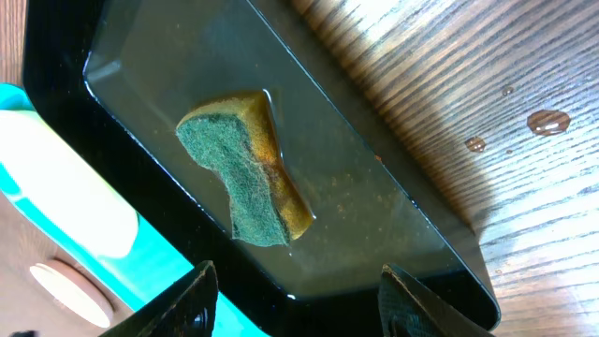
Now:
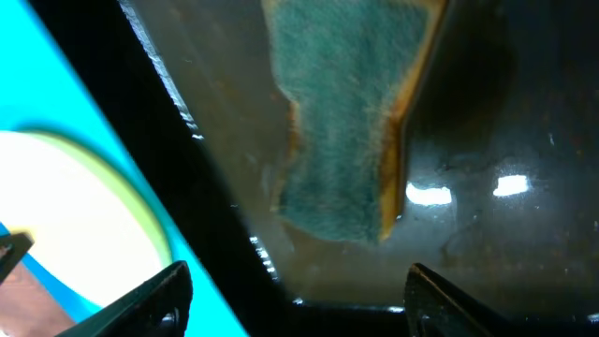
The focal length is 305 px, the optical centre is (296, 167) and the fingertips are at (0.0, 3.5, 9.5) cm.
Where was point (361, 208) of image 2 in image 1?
[271, 222]
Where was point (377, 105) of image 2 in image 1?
[248, 162]
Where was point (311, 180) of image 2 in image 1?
[237, 212]
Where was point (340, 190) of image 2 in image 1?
[252, 214]
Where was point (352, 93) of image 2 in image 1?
[227, 161]
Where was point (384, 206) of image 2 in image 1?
[285, 217]
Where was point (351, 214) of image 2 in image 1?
[268, 227]
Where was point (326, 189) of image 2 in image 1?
[244, 216]
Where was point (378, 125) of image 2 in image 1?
[260, 171]
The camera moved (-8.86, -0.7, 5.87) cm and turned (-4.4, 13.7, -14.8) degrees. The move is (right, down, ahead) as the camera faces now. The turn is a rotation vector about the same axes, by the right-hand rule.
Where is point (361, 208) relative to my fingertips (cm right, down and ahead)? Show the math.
Match in image 1: (271, 222)
Lens distortion: small
Without the rotation = (271, 222) rotated by (4.4, -13.7, 14.8) degrees = (185, 182)
Disparity in x = 185 - 361 = -176 px
Pixels from centre = 185 - 296 = -111 px
Depth = (focal length · move right - pixels from centre · move ahead) / disparity = (305 · (-8.86) - (-111) · 5.87) / (-176) = (-2702.3 - (-651.57)) / (-176) = -2050.73 / (-176) = 11.7 cm
Right of the camera = (x - centre x) · depth / focal length = (361 - 296) · 11.7 / 305 = 2.5 cm
Down from the camera = (y - centre y) · depth / focal length = (208 - 167) · 11.7 / 305 = 1.6 cm
From the fingertips = (right, down, depth) - fingertips = (2.5, 1.6, 11.7) - (0.0, 3.5, 9.5) = (2.5, -1.9, 2.2) cm
Would the fingertips close on that exact spot? no
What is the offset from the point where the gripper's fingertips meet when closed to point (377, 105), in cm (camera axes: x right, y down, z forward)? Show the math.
Match in image 1: (248, 162)
Lens distortion: small
Without the rotation = (248, 162) rotated by (4.4, -13.7, 14.8) degrees = (175, 115)
Disparity in x = 175 - 377 = -202 px
Pixels from centre = 175 - 296 = -121 px
Depth = (focal length · move right - pixels from centre · move ahead) / disparity = (305 · (-8.86) - (-121) · 5.87) / (-202) = (-2702.3 - (-710.27)) / (-202) = -1992.03 / (-202) = 9.9 cm
Right of the camera = (x - centre x) · depth / focal length = (377 - 296) · 9.9 / 305 = 2.6 cm
Down from the camera = (y - centre y) · depth / focal length = (105 - 167) · 9.9 / 305 = -2.0 cm
From the fingertips = (right, down, depth) - fingertips = (2.6, -2.0, 9.9) - (0.0, 3.5, 9.5) = (2.6, -5.5, 0.4) cm
Would the fingertips close on that exact spot? no
